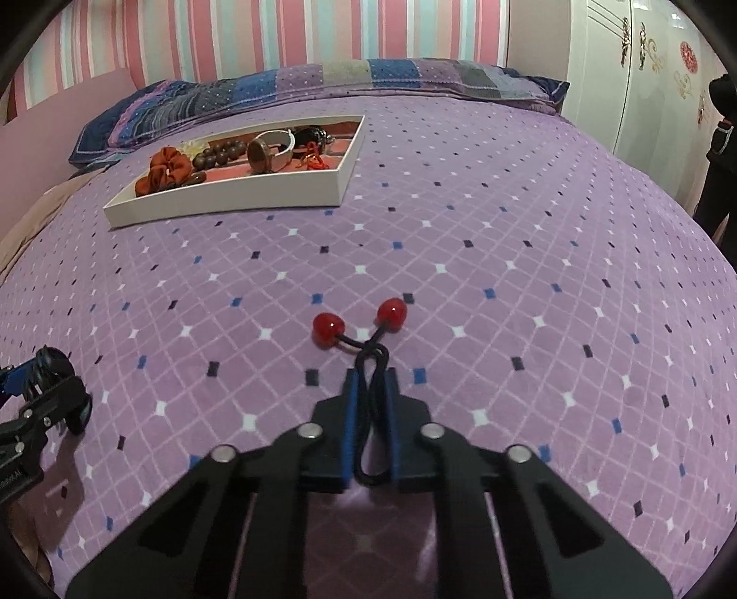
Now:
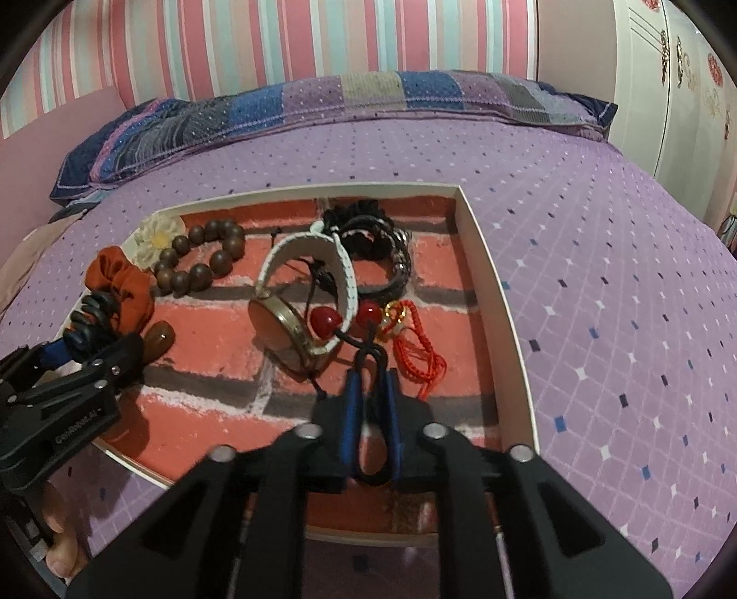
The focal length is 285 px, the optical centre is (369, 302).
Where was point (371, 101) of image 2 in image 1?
[345, 82]
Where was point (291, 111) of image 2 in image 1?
[282, 90]
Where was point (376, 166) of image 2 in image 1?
hidden
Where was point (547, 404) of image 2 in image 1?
[378, 180]
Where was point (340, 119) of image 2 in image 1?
[319, 96]
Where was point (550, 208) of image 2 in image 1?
[440, 132]
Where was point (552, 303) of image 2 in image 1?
[403, 157]
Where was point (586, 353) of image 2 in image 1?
[415, 170]
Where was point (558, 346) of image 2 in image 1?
[396, 167]
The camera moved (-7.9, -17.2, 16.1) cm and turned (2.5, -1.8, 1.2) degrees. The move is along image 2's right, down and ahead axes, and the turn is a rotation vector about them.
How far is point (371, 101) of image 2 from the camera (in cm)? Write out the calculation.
Same point in image 1: (345, 82)
Lens distortion: too large to triangulate
Estimated depth ≈ 61.8 cm
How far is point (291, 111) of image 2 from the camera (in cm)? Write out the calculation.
Same point in image 1: (282, 90)
Lens distortion: too large to triangulate
Estimated depth ≈ 61.4 cm
